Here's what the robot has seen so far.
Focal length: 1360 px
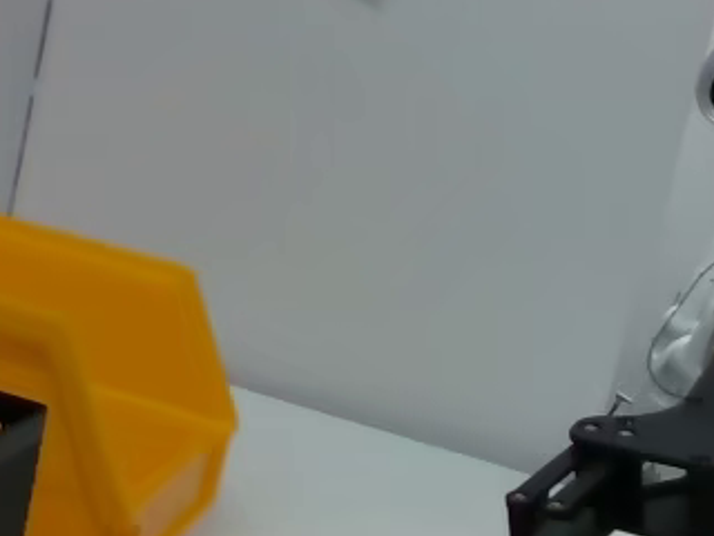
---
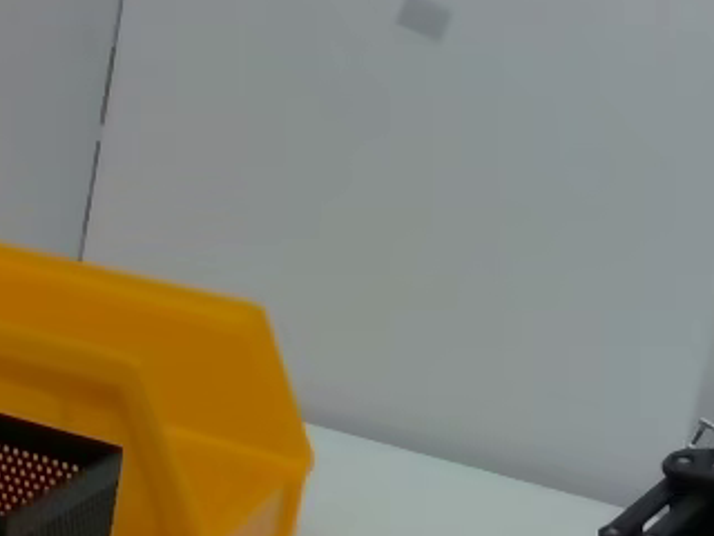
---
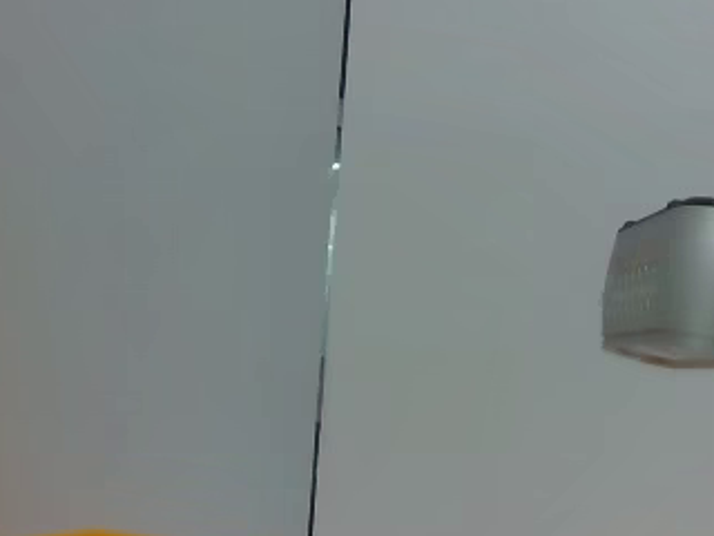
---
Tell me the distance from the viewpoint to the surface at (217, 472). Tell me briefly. I'd estimate 31.5 inches.
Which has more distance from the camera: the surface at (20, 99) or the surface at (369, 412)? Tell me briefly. Looks like the surface at (369, 412).
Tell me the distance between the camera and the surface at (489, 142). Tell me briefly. 34.1 inches, roughly.
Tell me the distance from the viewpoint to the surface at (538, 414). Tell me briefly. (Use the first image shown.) Maybe 33.2 inches.
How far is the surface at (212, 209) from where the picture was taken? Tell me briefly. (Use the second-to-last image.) It's about 34.2 inches away.
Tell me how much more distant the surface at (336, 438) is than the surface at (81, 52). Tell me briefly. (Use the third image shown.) It's 8.3 inches farther away.
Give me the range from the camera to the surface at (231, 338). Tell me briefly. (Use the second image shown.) I'd estimate 22.1 inches.
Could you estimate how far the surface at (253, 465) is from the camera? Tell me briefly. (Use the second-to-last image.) Its depth is about 22.0 inches.
